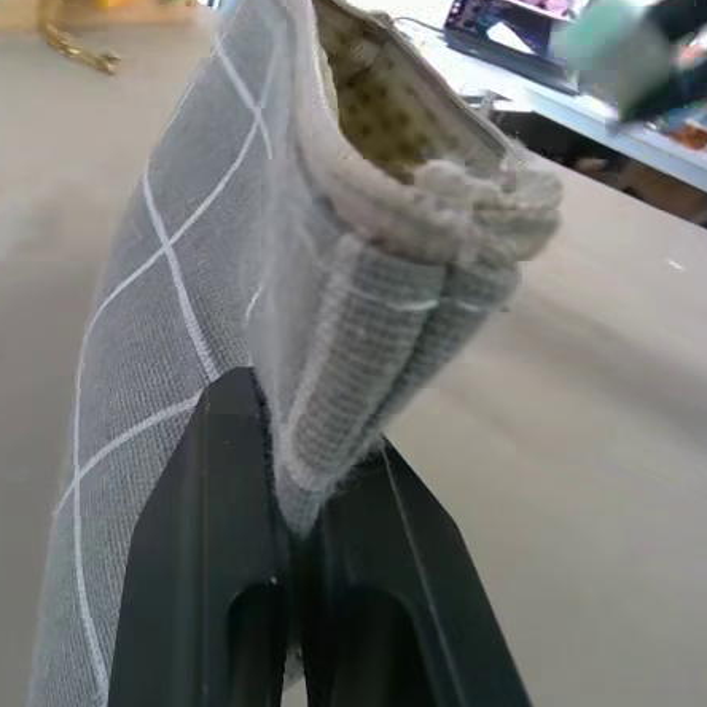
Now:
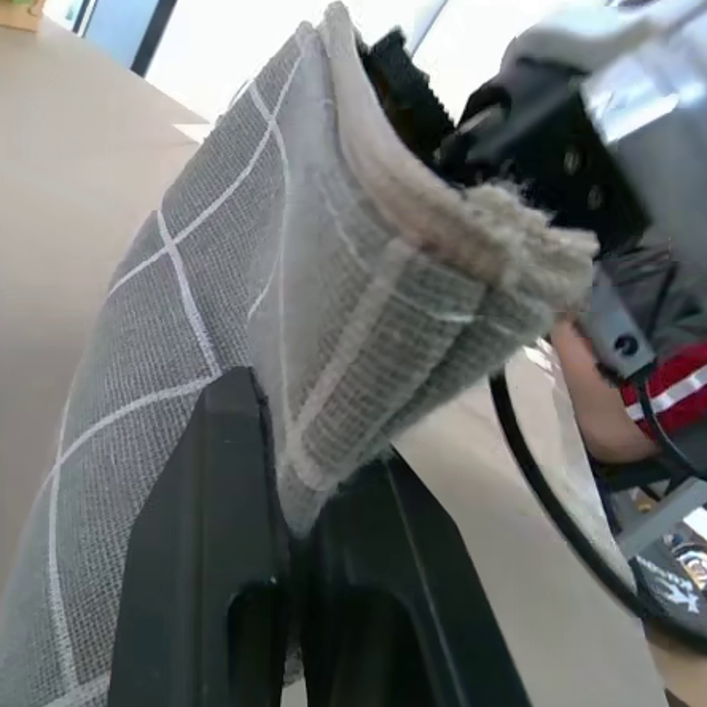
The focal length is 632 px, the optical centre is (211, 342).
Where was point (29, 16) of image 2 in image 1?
[188, 8]
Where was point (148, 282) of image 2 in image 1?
moved
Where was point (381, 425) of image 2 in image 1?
on the gripper
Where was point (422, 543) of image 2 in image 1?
on the gripper
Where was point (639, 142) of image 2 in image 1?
out of view
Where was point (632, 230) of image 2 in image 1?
out of view
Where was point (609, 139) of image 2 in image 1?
out of view
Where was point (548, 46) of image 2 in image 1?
out of view
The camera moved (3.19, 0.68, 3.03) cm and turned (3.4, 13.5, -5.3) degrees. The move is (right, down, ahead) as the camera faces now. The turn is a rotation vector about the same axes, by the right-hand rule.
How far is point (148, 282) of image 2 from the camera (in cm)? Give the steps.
Same point in image 1: it moved, so can't triangulate
Depth by eye ≈ 13.0 cm
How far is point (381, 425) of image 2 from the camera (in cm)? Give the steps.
Same point in image 1: it moves with the camera, so can't triangulate
Depth by eye ≈ 6.2 cm
